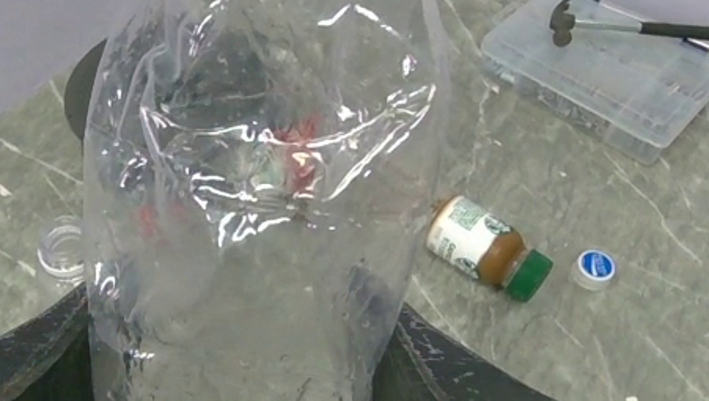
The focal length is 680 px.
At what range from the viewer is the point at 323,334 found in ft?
0.348

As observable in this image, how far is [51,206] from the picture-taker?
0.605 meters

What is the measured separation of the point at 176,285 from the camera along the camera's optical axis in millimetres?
102

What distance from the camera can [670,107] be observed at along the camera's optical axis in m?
0.679

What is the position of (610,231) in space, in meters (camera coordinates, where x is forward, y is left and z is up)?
(0.619, -0.221, -0.027)

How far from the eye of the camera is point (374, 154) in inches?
4.03

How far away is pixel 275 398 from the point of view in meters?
0.107

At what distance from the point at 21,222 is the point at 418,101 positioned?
0.585m

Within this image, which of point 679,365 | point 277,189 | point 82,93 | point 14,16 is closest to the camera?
point 277,189

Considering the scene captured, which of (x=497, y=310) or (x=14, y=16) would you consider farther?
(x=14, y=16)

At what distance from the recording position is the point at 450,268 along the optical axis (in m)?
0.587

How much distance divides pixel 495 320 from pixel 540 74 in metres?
0.274

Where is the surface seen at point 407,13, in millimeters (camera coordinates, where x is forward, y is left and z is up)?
(104, -8, 28)

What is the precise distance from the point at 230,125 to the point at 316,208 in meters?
0.018

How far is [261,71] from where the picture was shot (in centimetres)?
10.1

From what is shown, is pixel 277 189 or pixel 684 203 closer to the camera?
pixel 277 189

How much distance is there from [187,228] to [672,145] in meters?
0.672

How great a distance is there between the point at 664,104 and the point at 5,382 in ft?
2.301

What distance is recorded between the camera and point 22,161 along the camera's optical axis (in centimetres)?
63.7

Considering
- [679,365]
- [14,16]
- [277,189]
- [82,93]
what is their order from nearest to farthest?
[277,189] → [679,365] → [82,93] → [14,16]

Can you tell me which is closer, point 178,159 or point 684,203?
point 178,159

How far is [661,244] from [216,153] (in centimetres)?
58.6

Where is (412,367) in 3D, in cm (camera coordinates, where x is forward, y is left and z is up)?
(9.3, -0.8, -2.3)
